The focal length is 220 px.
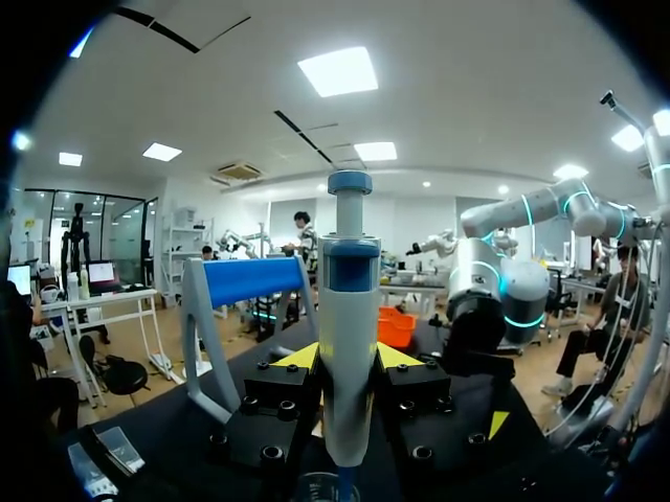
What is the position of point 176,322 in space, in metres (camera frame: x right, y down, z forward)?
(-2.459, 0.886, 2.449)

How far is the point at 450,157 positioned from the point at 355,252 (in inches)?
153.21

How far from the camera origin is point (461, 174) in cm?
348.1

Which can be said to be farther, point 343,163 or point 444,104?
point 343,163

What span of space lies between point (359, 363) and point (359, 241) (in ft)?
0.154

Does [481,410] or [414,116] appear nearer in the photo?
[481,410]

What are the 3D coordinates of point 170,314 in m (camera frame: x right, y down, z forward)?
(-2.845, 0.852, 2.697)

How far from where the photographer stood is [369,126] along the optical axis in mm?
2445

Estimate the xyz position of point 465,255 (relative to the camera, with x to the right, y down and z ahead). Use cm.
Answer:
(22.1, -1.1, 37.1)

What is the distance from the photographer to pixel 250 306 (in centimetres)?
307.3

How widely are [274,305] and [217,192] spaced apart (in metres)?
3.763

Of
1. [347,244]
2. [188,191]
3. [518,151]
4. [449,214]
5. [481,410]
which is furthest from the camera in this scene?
[449,214]

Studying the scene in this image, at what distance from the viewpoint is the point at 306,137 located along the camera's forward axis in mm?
2751

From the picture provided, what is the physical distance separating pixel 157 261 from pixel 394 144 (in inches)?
193.41

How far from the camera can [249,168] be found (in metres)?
3.711

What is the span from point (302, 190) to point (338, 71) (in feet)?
12.852

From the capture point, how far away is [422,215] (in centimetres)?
510.3

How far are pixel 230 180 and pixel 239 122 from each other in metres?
2.400

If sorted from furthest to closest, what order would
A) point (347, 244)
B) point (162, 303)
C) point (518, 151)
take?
point (162, 303)
point (518, 151)
point (347, 244)

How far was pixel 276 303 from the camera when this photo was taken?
279.6cm

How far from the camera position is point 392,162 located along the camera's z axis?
364.7 cm

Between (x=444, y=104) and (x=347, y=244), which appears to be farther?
(x=444, y=104)

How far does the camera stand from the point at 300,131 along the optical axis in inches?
100.30
